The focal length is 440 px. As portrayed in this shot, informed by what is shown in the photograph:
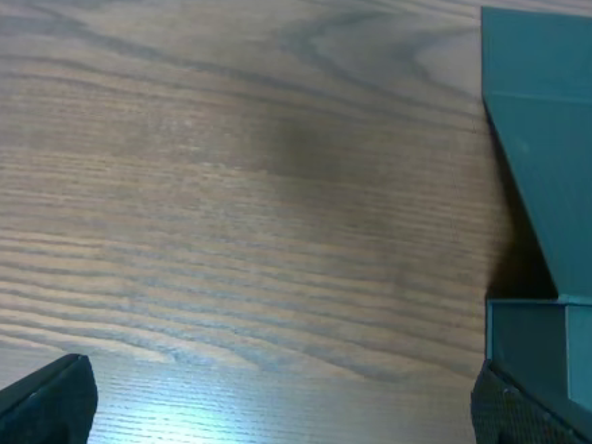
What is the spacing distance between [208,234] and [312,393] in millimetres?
134

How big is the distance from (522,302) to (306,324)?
0.141 meters

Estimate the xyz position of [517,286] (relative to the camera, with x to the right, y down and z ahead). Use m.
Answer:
(0.164, 0.048, 0.328)

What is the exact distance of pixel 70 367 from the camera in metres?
0.085

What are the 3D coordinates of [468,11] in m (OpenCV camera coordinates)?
(0.142, -0.174, 0.366)

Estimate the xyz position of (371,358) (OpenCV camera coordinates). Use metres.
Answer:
(0.053, 0.096, 0.311)

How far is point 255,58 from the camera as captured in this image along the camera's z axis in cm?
34.4

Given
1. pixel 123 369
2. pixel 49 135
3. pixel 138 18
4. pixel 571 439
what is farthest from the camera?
pixel 138 18

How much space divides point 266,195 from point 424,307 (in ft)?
0.463

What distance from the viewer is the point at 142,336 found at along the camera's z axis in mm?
301

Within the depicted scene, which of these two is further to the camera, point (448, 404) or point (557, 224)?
point (448, 404)

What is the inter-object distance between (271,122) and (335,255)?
11.2 cm

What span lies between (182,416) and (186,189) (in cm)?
15.9

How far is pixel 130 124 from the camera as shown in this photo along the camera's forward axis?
32.7 centimetres

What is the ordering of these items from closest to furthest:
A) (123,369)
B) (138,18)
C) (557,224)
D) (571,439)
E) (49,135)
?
(571,439) → (557,224) → (123,369) → (49,135) → (138,18)

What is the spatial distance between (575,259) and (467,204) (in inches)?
3.56

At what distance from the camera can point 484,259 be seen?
330 millimetres

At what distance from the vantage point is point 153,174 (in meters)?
0.322

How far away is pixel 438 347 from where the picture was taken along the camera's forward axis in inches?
12.43

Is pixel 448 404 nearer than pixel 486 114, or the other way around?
pixel 448 404

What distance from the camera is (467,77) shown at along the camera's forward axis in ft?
1.165

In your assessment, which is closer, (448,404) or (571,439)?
(571,439)

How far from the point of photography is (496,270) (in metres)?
0.329
